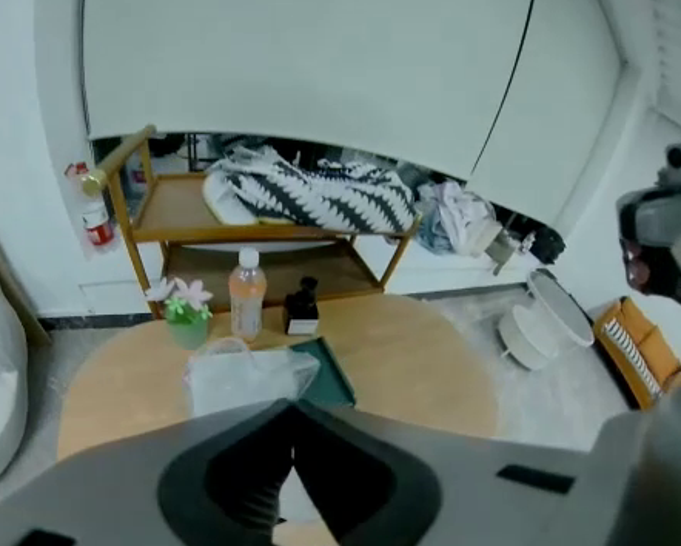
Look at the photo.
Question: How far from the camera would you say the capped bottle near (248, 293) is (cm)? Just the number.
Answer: 36.1

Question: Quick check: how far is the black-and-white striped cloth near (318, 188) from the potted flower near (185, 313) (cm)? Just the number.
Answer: 34.8

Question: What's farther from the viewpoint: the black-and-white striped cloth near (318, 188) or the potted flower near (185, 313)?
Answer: black-and-white striped cloth

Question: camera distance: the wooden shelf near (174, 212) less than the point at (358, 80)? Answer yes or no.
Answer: yes

